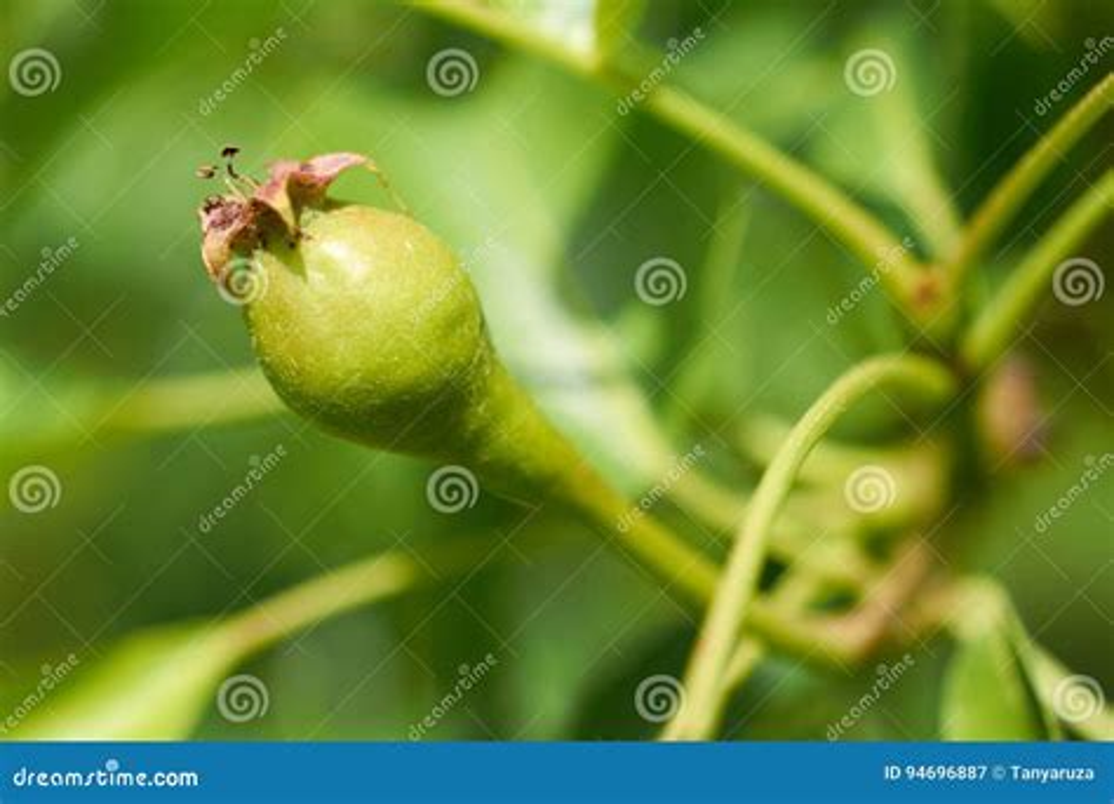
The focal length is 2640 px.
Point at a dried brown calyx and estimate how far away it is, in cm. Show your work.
Pixel: (266, 203)
Endpoints: (203, 240), (358, 153)
Apparent size = √((358 - 203)² + (240 - 153)²) = 178 px
Physical size ≈ 1.3 cm
Distance from the camera = focal length × physical size / apparent size = 2640 × 1.3 / 178 = 19.3 cm
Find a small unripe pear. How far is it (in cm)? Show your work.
Pixel: (398, 346)
Endpoints: (224, 196), (703, 591)
Apparent size = √((703 - 224)² + (591 - 196)²) = 621 px
Physical size ≈ 4.6 cm
Distance from the camera = focal length × physical size / apparent size = 2640 × 4.6 / 621 = 19.6 cm
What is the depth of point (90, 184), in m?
0.256
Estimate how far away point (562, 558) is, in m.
0.260
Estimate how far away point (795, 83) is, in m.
0.258
